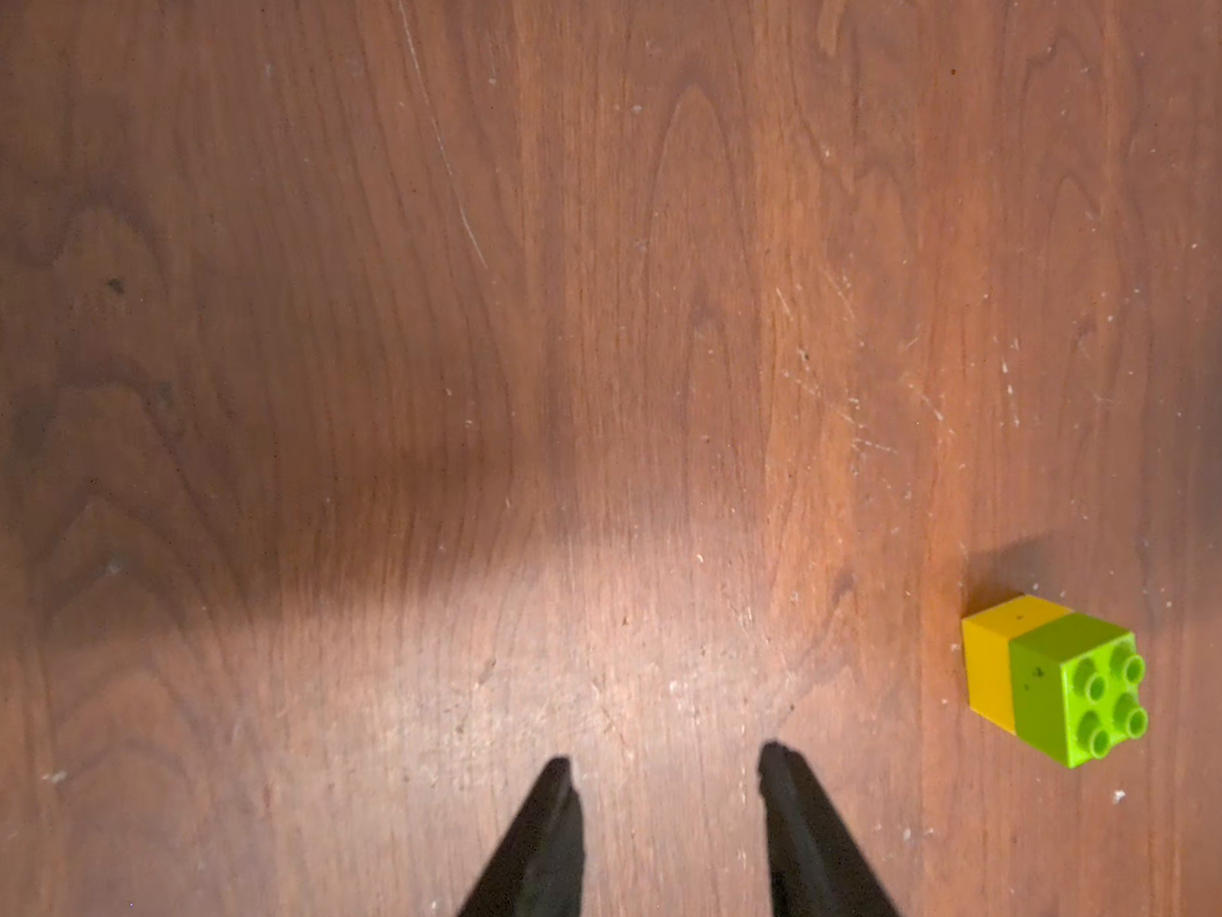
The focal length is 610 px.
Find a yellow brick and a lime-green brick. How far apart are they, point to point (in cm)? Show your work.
Yellow brick: pixel (993, 628), depth ≈ 20.2 cm
Lime-green brick: pixel (1077, 670), depth ≈ 18.4 cm
Gap across the image ≈ 1.8 cm
Depth gap = 20.2 − 18.4 = 1.8 cm
Distance = √(gap across the image² + depth gap²) = √(1.8² + 1.8²) = 2.5 cm
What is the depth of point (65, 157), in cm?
12.2
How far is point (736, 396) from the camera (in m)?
0.17
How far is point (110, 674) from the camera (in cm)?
12.9
